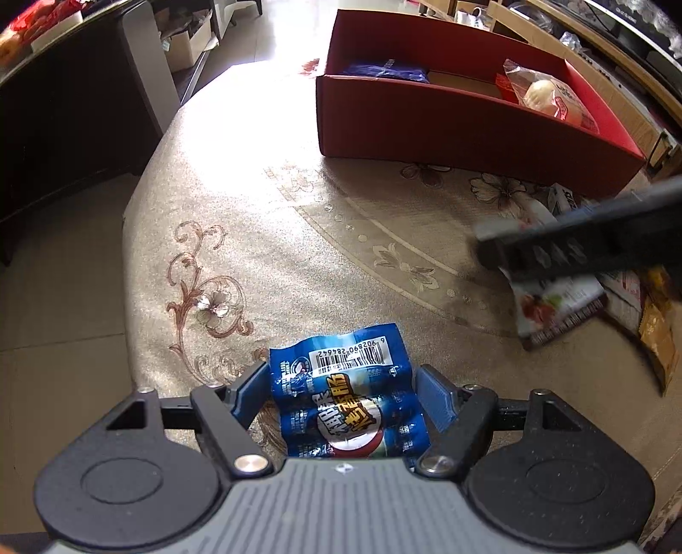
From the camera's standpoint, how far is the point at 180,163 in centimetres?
21.4

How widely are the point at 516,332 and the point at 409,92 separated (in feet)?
0.52

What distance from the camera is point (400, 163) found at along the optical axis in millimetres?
217

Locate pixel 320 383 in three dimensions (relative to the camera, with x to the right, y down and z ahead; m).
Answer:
(-0.010, 0.039, 0.136)

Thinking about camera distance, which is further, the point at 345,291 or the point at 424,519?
the point at 345,291

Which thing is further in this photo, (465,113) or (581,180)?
(581,180)

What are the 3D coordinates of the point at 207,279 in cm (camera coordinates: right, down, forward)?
(-8.0, -0.9, 17.6)

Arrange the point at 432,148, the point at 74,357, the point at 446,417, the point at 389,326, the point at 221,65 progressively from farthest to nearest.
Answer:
the point at 221,65
the point at 74,357
the point at 432,148
the point at 389,326
the point at 446,417

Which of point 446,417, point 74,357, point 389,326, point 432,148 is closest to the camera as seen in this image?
point 446,417

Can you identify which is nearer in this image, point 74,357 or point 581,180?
point 581,180

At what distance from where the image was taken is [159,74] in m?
0.33

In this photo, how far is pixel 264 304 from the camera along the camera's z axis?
17.1cm

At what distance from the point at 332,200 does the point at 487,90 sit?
0.807 feet

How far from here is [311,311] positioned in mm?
171

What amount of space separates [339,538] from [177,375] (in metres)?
0.14

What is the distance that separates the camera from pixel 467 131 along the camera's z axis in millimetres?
182

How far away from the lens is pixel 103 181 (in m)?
0.41

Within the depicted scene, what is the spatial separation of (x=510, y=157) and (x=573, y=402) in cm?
17.8

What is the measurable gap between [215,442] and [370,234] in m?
0.15

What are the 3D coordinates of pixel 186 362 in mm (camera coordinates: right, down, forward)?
(-86, 37, 157)

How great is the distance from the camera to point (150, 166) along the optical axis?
222mm

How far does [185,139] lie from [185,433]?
23.0 centimetres

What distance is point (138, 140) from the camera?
36.7cm
